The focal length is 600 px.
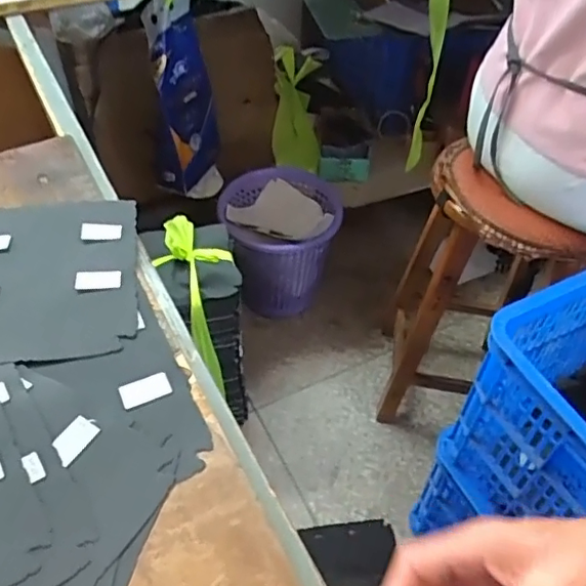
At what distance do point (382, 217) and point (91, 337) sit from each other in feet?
3.730

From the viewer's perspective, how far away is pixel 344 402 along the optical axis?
136.7cm

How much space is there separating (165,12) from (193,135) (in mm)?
277

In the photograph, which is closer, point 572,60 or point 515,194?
point 572,60

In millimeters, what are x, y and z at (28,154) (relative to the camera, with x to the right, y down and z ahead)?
(-305, -160, 685)

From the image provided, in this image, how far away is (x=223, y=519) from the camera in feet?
1.289

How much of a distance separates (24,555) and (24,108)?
955 millimetres

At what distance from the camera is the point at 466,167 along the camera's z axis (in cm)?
94.0

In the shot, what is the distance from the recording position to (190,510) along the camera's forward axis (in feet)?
1.298

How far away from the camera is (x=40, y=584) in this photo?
35.7cm

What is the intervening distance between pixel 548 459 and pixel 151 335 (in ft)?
1.623

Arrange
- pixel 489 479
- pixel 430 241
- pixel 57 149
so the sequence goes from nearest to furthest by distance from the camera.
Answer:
pixel 57 149 → pixel 489 479 → pixel 430 241

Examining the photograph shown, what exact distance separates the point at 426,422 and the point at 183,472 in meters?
1.015

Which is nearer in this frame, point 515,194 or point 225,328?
point 515,194

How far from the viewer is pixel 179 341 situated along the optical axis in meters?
0.501

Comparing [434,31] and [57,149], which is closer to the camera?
[57,149]

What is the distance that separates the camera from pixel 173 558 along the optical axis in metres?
0.374

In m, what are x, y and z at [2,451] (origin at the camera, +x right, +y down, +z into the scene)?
(-0.198, 0.108, 0.402)

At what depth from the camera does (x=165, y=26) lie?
130.9 centimetres

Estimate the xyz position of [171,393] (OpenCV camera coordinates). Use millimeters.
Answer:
(-93, 77, 454)

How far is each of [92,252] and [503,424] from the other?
0.538 meters

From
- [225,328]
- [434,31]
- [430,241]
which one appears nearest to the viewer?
[225,328]

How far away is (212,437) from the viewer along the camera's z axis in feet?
1.423
